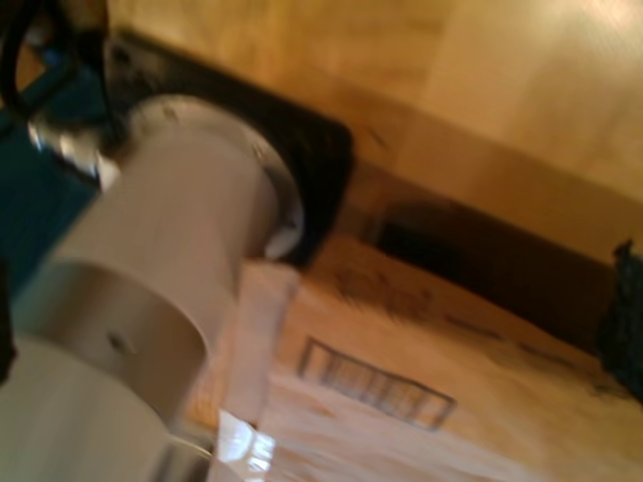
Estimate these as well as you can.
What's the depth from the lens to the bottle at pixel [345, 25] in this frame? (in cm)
Not visible
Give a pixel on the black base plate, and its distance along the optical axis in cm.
[322, 150], 34.3 cm
